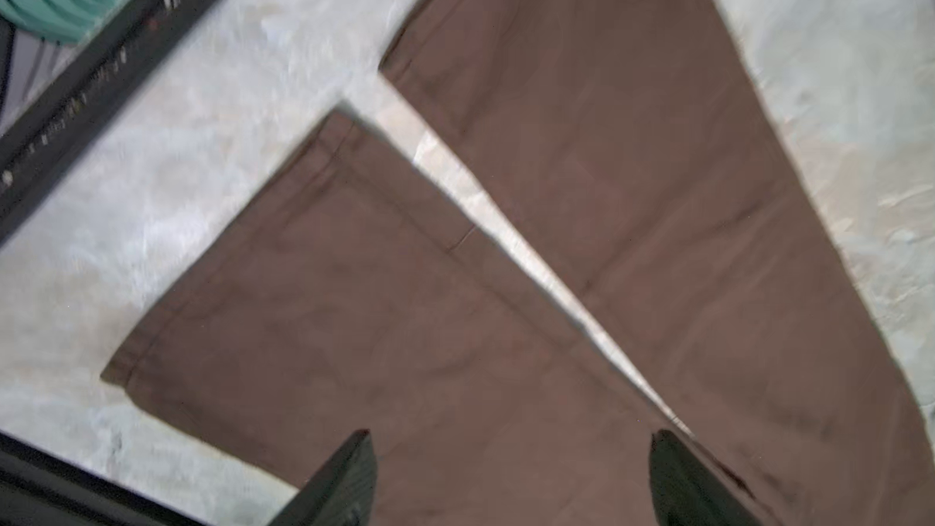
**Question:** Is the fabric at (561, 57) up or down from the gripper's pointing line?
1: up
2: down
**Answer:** 1: up

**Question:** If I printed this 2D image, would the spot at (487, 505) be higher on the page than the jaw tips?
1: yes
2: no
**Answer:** 2: no

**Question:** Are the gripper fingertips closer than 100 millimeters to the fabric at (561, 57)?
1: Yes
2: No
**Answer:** 2: No

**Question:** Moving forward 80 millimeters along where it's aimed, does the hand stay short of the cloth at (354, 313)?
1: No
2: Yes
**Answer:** 2: Yes

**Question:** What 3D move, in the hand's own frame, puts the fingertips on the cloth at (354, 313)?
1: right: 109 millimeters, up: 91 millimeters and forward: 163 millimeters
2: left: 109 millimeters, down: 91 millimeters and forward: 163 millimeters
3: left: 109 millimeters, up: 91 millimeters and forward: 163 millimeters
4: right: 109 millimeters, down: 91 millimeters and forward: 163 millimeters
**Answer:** 2: left: 109 millimeters, down: 91 millimeters and forward: 163 millimeters

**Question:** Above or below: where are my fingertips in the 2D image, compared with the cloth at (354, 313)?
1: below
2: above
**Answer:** 1: below

